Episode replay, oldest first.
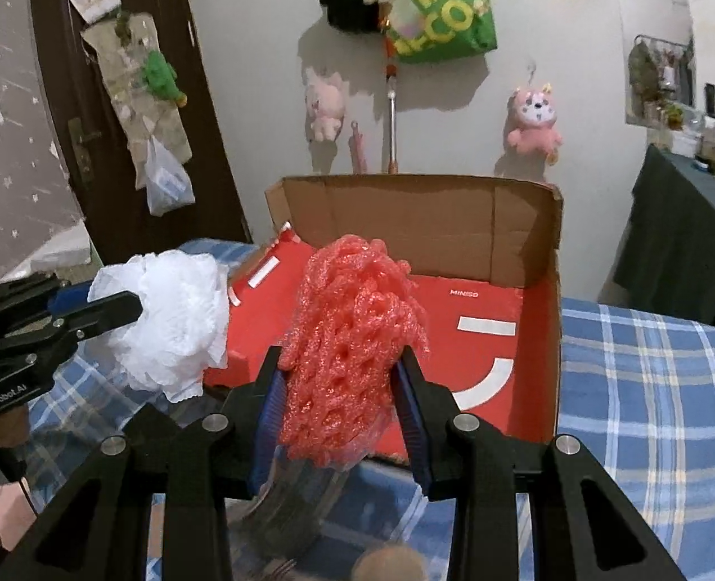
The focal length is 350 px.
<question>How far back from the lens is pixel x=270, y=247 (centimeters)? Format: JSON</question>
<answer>{"value_cm": 45.3}</answer>
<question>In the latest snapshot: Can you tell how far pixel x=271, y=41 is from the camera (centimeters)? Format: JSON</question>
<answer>{"value_cm": 112.5}</answer>
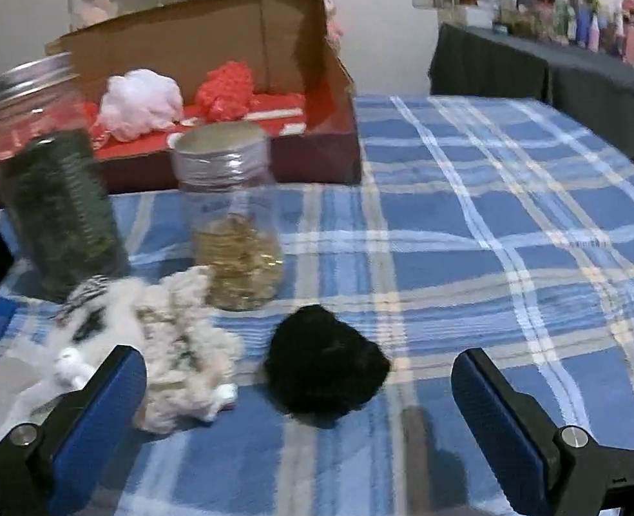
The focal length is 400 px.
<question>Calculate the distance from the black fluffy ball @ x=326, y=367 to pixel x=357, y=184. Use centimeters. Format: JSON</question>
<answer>{"value_cm": 17.1}</answer>
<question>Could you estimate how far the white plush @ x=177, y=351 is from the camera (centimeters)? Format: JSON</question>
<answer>{"value_cm": 15.1}</answer>
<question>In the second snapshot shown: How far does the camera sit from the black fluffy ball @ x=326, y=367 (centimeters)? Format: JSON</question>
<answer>{"value_cm": 12.7}</answer>
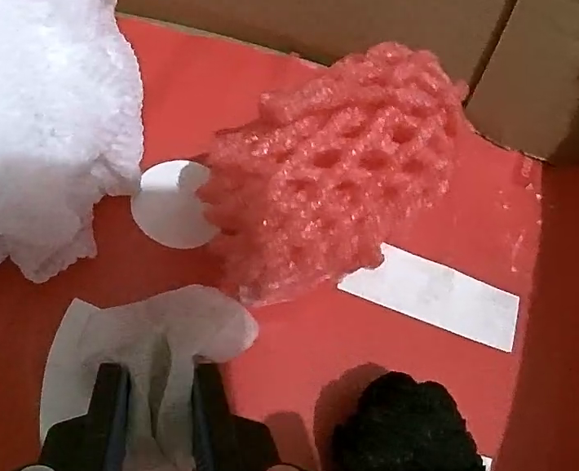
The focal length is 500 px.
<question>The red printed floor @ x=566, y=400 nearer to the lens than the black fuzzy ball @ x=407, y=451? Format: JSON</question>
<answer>{"value": false}</answer>
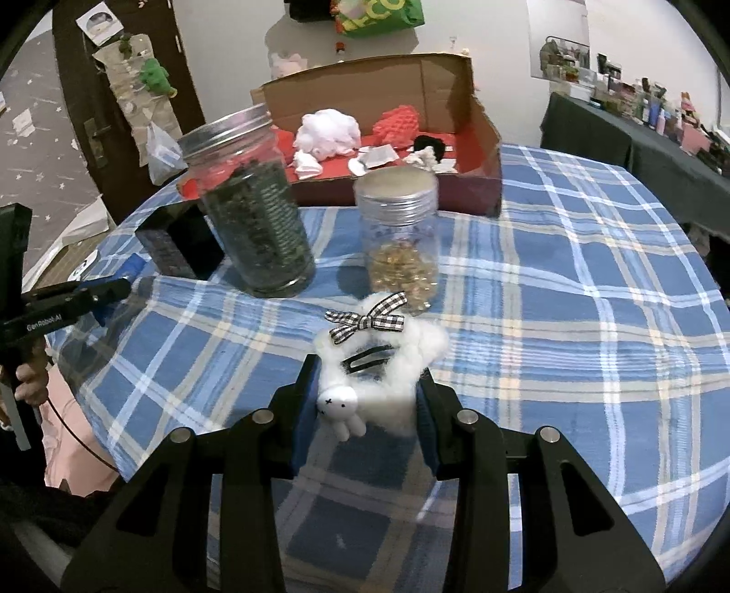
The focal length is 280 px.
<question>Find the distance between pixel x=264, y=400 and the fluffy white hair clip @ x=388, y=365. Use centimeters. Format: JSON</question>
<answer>{"value_cm": 8.1}</answer>
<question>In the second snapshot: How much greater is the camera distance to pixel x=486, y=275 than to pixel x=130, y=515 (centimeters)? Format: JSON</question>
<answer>{"value_cm": 8.1}</answer>
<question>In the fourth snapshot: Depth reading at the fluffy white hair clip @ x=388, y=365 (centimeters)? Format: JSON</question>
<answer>{"value_cm": 10.5}</answer>
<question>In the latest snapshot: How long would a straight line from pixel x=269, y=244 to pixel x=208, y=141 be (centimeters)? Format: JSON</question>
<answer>{"value_cm": 7.4}</answer>
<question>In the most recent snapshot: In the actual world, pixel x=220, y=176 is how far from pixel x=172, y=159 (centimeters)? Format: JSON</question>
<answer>{"value_cm": 135.6}</answer>
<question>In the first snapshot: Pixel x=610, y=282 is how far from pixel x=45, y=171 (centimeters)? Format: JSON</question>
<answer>{"value_cm": 213.4}</answer>
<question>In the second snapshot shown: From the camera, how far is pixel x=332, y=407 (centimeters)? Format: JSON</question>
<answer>{"value_cm": 13.2}</answer>
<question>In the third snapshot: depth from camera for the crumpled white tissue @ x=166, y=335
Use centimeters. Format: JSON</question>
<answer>{"value_cm": 12.6}</answer>
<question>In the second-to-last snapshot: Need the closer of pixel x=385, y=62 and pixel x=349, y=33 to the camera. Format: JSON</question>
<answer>{"value": "pixel x=385, y=62"}</answer>
